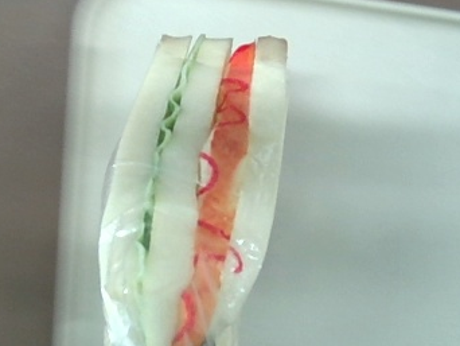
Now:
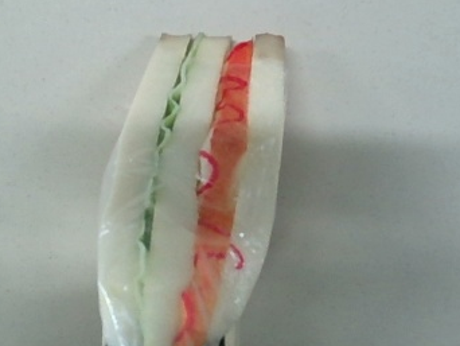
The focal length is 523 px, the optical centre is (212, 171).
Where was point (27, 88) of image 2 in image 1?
[305, 194]
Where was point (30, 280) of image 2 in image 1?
[286, 322]
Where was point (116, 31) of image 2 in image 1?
[373, 158]
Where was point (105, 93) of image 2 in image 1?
[359, 199]
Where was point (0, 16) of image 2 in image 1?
[294, 147]
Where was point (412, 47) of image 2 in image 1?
out of view
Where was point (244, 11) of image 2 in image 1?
out of view
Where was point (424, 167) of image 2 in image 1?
out of view
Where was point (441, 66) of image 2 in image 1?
out of view
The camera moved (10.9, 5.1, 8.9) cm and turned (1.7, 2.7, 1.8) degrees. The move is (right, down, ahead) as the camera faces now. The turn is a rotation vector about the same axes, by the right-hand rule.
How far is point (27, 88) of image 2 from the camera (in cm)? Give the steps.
Match in image 1: (305, 194)
Lens distortion: small
With the camera's turn undone = (305, 194) rotated by (-1.7, -2.7, -1.8) degrees = (281, 207)
Parallax in x = 281 - 27 = 254 px
Pixels from centre = 281 - 212 = 69 px
Depth = (focal length · move right - pixels from centre · move ahead) / parallax = (523 · 10.9 - 69 · 8.9) / 254 = (5700.7 - 614.1) / 254 = 5086.6 / 254 = 20.0 cm
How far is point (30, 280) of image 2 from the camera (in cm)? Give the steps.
Match in image 1: (286, 322)
Lens distortion: small
With the camera's turn undone = (286, 322) rotated by (-1.7, -2.7, -1.8) degrees = (267, 336)
Parallax in x = 267 - 30 = 237 px
Pixels from centre = 267 - 212 = 55 px
Depth = (focal length · move right - pixels from centre · move ahead) / parallax = (523 · 10.9 - 55 · 8.9) / 237 = (5700.7 - 489.5) / 237 = 5211.2 / 237 = 22.0 cm
